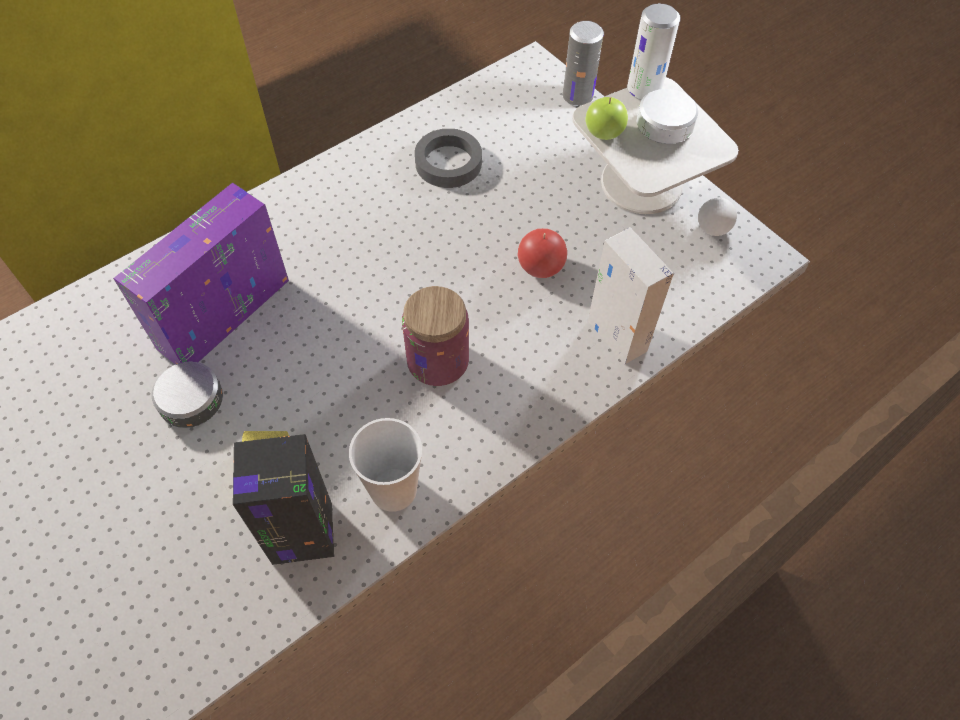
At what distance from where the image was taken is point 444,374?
109.5 cm

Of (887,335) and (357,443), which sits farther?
(887,335)

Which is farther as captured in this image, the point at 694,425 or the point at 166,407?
the point at 694,425

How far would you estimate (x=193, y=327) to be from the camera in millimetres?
1091

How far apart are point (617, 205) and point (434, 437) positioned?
484 millimetres

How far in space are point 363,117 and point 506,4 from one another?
2.391ft

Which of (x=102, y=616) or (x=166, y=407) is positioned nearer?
(x=102, y=616)

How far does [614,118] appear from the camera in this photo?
1.174m

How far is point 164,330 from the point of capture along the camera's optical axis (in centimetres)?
104.6

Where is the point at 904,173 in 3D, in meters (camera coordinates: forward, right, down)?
(2.498, 1.276, -0.561)

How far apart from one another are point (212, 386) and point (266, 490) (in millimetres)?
295

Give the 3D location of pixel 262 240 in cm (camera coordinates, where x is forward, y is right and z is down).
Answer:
(111.1, -29.1, -16.0)

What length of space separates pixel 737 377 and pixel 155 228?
1.590 meters

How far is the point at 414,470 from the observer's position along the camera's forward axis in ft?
3.077

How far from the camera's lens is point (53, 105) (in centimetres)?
182.0

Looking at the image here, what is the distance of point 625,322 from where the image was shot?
42.70 inches

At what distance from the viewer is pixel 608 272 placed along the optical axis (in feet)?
3.480
